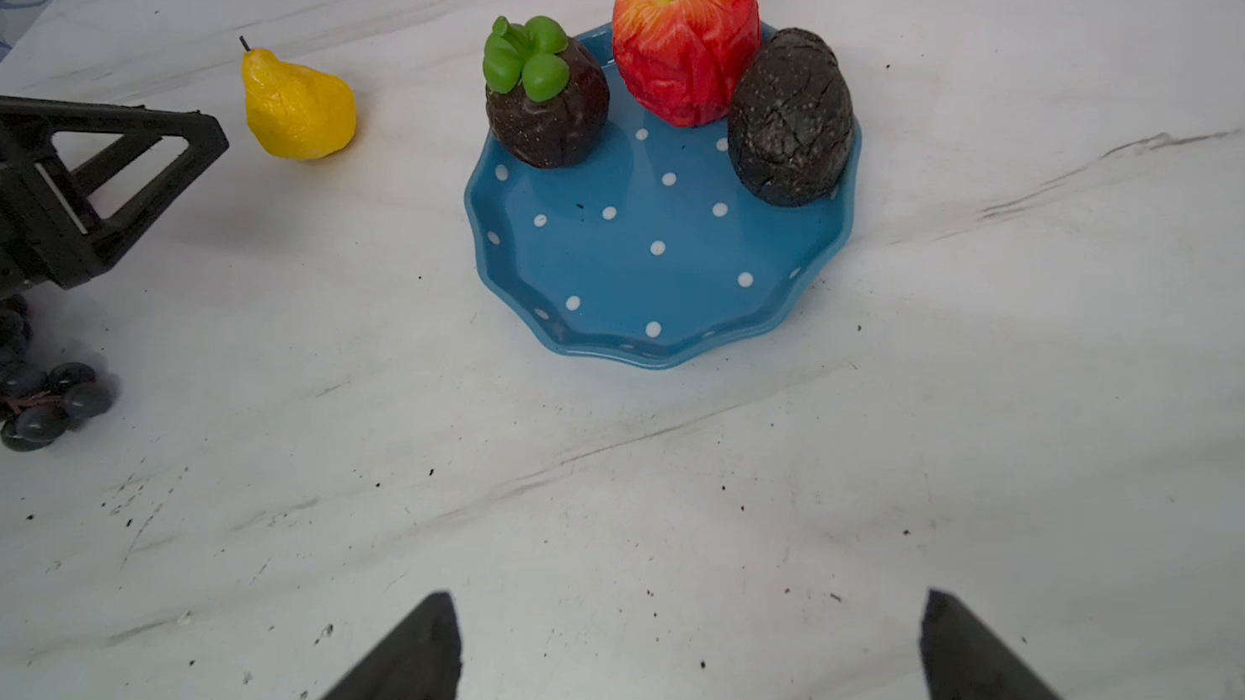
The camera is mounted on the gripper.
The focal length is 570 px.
The dark avocado at pixel column 793, row 101 width?
Answer: 5.2 cm
gripper aperture needed for the green-topped dark fruit at pixel column 541, row 70?
Answer: 5.8 cm
So how far away from us is the green-topped dark fruit at pixel column 541, row 70 in this picture?
Answer: 25.6 cm
Measure the straight-line distance from the dark avocado at pixel column 793, row 101 to the red apple at pixel column 686, row 28.
Answer: 5.7 cm
Length of the straight line joining the green-topped dark fruit at pixel column 541, row 70 and the blue polka-dot fruit bowl at pixel column 636, row 256?
Answer: 8.9 cm
